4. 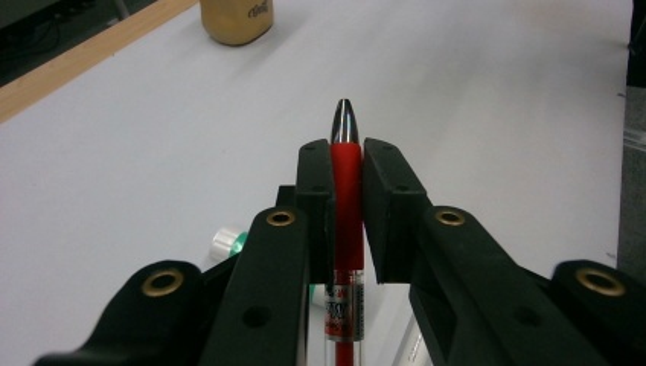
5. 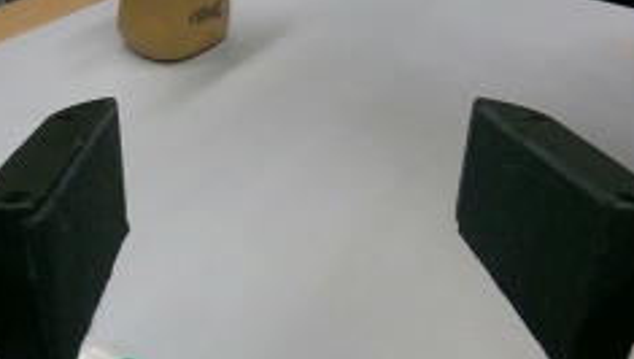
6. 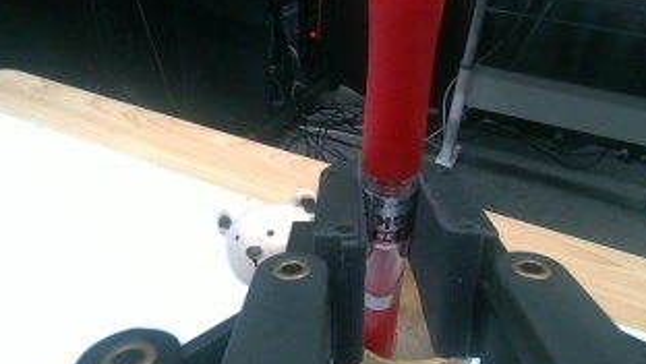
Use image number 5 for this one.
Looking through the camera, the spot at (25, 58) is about 40.3 centimetres away.
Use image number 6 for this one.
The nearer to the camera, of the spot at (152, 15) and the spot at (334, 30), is the spot at (152, 15).
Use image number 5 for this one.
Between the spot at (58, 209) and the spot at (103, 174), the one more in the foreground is the spot at (58, 209).
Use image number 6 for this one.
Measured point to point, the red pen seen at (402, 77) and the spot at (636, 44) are 185.0 centimetres apart.
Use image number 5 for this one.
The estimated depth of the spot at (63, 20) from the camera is 45.3 centimetres.
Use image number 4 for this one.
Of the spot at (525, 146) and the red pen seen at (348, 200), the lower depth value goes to the red pen seen at (348, 200).
